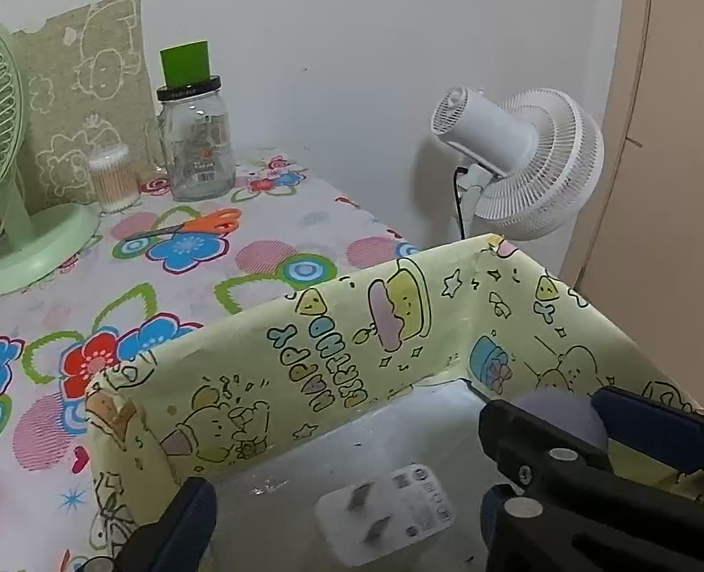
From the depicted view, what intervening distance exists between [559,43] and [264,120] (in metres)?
0.68

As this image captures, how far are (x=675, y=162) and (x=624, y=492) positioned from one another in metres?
1.08

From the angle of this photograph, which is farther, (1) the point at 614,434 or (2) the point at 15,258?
(2) the point at 15,258

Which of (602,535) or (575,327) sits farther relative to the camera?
(575,327)

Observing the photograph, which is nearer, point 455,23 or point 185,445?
point 185,445

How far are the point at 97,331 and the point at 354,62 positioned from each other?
0.55 meters

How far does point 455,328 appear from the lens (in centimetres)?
21.6

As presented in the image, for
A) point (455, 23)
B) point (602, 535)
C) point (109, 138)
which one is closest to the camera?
point (602, 535)

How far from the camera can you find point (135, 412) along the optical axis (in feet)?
0.43

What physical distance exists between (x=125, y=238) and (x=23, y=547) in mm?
329

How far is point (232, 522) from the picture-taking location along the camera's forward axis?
16.9 centimetres

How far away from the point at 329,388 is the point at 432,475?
6.5cm

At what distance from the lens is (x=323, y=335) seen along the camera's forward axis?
0.549ft

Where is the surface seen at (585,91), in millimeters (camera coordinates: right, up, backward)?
(576, 525, -869)

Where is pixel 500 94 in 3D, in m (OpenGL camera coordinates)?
(0.302, 0.413, -0.778)

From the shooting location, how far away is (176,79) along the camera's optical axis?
388mm

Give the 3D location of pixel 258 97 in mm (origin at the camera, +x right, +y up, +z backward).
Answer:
(-133, 286, -573)

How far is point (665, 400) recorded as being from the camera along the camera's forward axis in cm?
12.7

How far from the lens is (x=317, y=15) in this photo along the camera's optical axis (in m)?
0.54

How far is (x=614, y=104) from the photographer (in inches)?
34.39

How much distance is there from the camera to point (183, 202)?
468 millimetres

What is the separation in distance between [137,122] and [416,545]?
0.58 meters

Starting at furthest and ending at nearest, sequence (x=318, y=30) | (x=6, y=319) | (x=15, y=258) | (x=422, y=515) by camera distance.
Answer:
1. (x=318, y=30)
2. (x=15, y=258)
3. (x=6, y=319)
4. (x=422, y=515)
